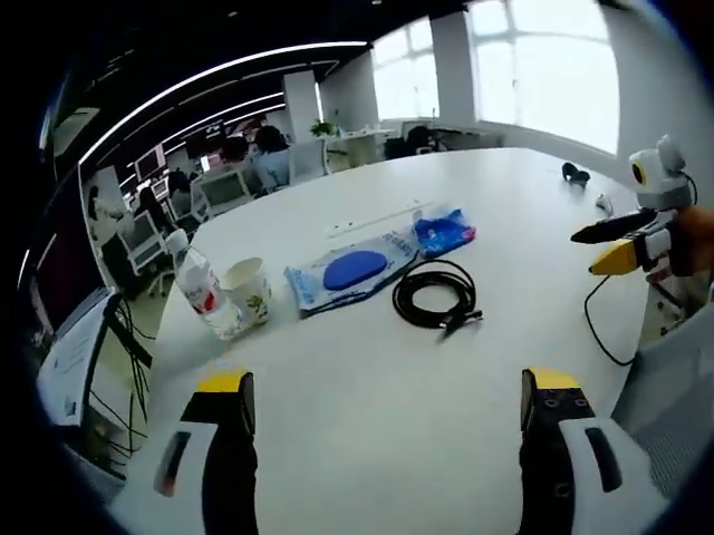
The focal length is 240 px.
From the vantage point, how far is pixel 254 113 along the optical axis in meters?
4.16

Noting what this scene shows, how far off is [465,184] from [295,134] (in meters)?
5.30

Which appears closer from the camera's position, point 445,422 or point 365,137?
point 445,422

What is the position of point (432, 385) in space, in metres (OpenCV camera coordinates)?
(0.055, 0.117, 0.228)

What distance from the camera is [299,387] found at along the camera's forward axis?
0.785 feet

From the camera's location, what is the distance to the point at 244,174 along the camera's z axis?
1640 mm

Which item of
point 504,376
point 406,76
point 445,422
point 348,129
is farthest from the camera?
point 348,129

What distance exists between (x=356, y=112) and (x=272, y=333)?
551.0 centimetres

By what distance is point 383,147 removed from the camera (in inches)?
110.64

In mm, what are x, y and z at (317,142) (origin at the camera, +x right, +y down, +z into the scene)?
(-543, -1153, 1765)

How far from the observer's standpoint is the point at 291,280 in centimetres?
36.3

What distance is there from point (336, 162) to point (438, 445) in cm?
525.6

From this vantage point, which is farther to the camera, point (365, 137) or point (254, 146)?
point (365, 137)

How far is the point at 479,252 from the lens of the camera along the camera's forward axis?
0.41 metres

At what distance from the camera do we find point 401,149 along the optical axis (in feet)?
8.16

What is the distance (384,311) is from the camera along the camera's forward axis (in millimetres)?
321

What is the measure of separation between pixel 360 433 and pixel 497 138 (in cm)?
284.1

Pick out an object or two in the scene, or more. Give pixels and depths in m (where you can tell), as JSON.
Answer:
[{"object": "blue packet", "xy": [445, 233], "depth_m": 0.441}, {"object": "thin black cord", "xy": [597, 334]}, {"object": "plastic bottle", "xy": [200, 285], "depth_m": 0.240}, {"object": "tripod", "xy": [132, 341]}, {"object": "coiled black cable", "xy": [434, 300]}, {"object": "paper cup", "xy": [250, 292], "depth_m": 0.284}]
